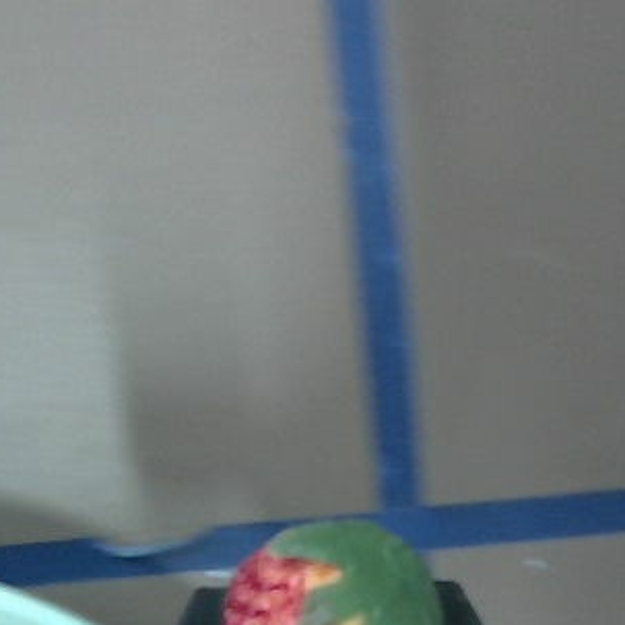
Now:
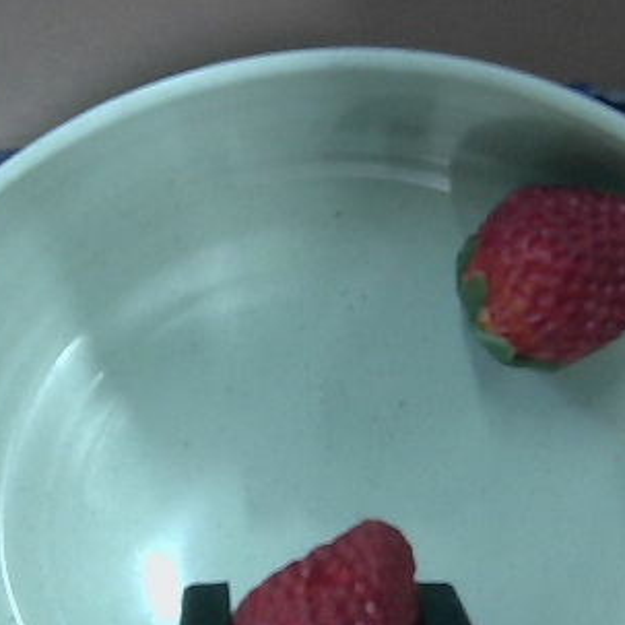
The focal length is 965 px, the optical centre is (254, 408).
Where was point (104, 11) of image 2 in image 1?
out of view
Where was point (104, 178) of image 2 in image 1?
out of view
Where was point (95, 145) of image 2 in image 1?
out of view
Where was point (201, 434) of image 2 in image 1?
out of view
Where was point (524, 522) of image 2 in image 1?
out of view
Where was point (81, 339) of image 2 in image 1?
out of view
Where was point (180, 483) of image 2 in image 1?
out of view
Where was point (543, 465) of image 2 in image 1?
out of view
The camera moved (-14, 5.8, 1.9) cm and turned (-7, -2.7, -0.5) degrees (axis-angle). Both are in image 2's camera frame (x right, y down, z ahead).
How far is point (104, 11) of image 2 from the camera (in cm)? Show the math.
Match in image 1: out of view, so can't triangulate
Depth by eye ~ 17.0 cm
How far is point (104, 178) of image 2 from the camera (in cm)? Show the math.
Match in image 1: out of view, so can't triangulate
Depth by eye ~ 16.3 cm
